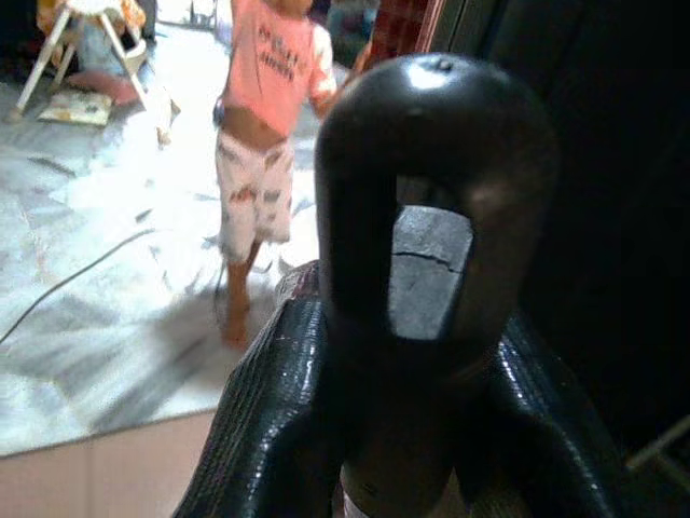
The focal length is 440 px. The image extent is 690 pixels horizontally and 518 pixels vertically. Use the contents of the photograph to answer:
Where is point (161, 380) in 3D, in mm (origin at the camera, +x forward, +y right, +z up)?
(1060, -448, -307)

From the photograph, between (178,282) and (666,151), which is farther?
(178,282)

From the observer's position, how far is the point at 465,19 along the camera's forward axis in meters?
0.746

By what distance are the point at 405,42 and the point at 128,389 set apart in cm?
96.6

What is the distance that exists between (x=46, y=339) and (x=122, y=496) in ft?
1.540

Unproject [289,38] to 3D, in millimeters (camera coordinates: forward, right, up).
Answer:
(937, -121, 463)

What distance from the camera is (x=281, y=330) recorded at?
0.064 metres

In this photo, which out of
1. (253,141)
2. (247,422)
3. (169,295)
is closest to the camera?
(247,422)

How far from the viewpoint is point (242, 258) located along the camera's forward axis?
3.723 ft

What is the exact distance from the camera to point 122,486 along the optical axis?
854mm

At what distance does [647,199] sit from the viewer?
87.6 centimetres

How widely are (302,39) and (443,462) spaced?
39.99 inches

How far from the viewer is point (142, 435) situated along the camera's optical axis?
940mm

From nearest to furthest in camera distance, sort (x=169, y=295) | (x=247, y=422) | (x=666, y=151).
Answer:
(x=247, y=422) → (x=666, y=151) → (x=169, y=295)

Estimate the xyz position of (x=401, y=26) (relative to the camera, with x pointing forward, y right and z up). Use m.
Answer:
(0.820, 0.105, 0.427)

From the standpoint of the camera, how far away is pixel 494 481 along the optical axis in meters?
0.062

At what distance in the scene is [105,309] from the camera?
1.206 meters

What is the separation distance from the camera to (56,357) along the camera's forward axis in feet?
3.432

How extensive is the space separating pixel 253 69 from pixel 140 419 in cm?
81.3

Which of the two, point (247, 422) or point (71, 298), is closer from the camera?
point (247, 422)
